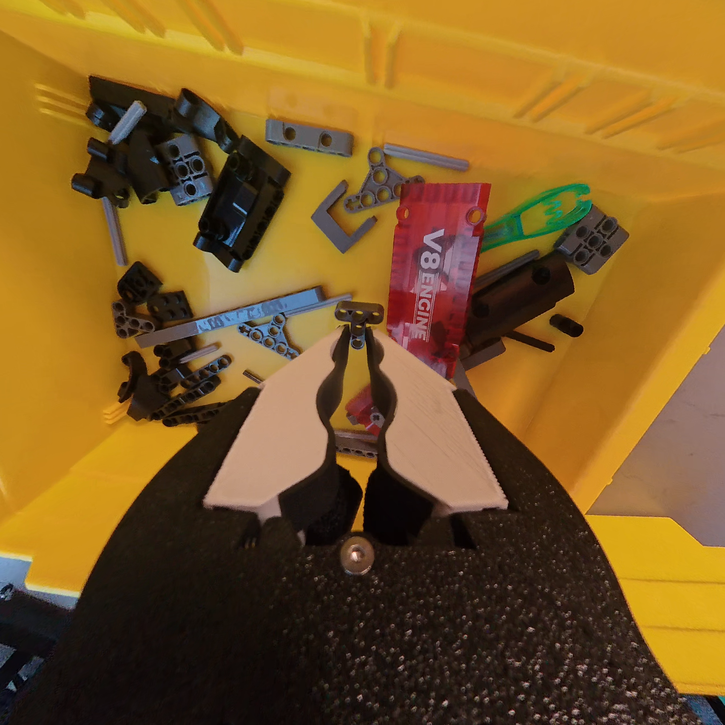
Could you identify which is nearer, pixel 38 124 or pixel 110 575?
pixel 110 575

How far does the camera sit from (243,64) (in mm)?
95

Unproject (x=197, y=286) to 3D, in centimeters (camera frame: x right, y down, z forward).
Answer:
(-9.3, -4.3, 17.1)

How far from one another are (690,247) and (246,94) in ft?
0.610

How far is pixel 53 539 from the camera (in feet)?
0.461

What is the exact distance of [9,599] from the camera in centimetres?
148.8

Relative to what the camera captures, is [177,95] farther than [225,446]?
Yes

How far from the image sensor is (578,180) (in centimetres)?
13.4

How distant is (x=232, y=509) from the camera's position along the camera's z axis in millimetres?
63

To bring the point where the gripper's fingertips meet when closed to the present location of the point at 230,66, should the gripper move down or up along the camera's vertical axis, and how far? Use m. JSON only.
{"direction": "up", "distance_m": 0.082}

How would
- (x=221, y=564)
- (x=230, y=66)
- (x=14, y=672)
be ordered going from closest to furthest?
(x=221, y=564), (x=230, y=66), (x=14, y=672)

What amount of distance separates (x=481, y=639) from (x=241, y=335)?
0.169m

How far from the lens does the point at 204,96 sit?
127 millimetres

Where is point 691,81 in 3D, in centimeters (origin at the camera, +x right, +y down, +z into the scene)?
(7.4, -6.3, 6.8)

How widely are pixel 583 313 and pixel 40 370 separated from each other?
27.5 cm

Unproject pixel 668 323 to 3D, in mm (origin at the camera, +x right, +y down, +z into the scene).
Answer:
(126, -16, 126)

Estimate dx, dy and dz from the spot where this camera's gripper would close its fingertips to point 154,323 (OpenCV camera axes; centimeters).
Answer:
(-12.0, -0.8, 2.3)

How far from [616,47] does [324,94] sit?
8.2 centimetres

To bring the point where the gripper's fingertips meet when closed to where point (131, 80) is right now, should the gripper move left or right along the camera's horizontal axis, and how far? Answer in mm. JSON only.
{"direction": "left", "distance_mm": 95}

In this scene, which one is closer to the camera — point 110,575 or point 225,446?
point 110,575

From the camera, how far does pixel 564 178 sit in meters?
0.134

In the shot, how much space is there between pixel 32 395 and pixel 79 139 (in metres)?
0.119

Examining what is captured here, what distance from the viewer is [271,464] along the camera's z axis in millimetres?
72

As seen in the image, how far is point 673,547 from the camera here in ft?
0.661

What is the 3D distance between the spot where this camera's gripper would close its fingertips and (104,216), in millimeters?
145

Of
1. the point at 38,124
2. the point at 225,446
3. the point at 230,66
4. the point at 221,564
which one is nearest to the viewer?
the point at 221,564

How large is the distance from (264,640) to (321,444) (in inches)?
1.54
